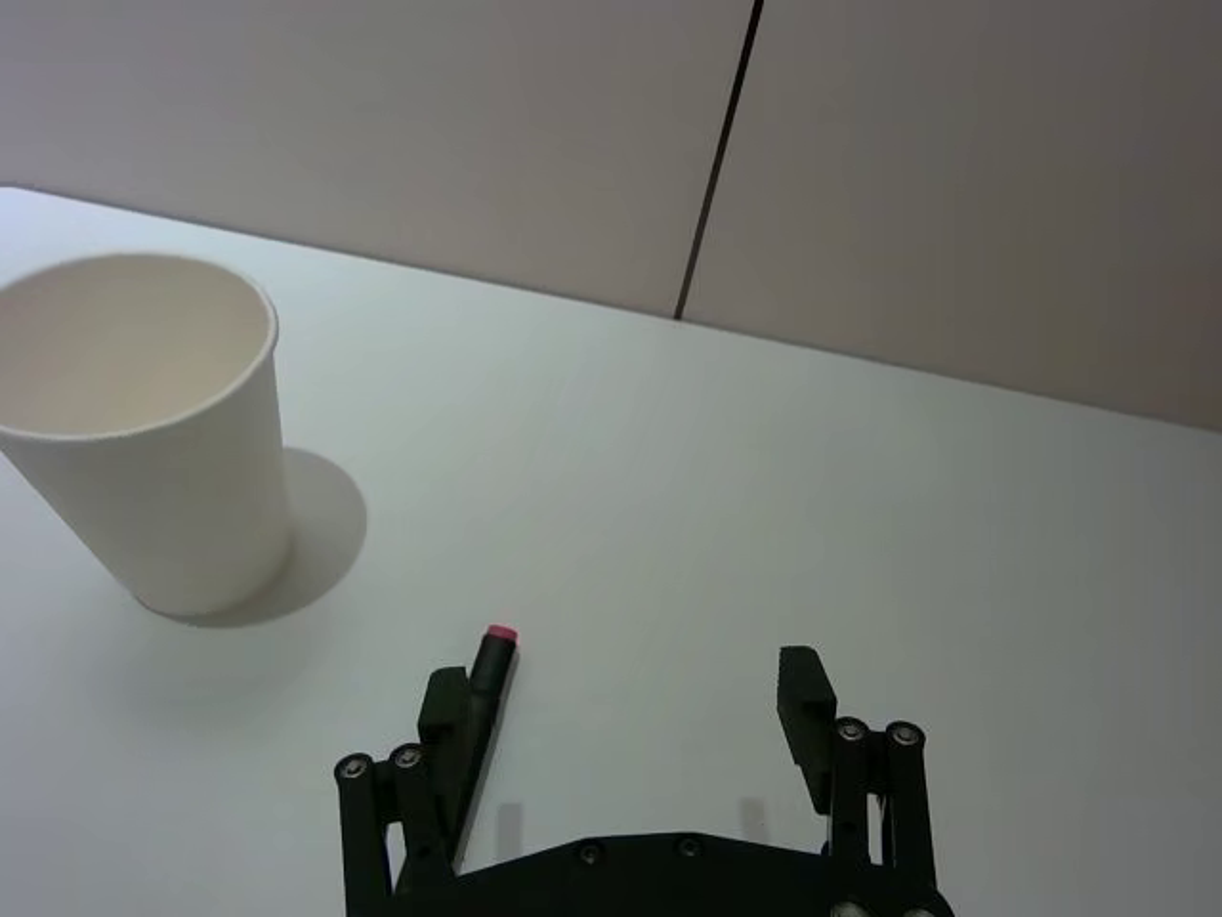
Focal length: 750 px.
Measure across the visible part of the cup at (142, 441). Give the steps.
Real span ~ 13.9 cm
Edges: (128, 254), (155, 611)
Span in the image = sqrt((155 - 128)**2 + (611 - 254)**2) = 358 px
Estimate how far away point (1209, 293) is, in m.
0.390
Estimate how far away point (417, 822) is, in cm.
13.9
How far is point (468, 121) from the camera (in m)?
0.390
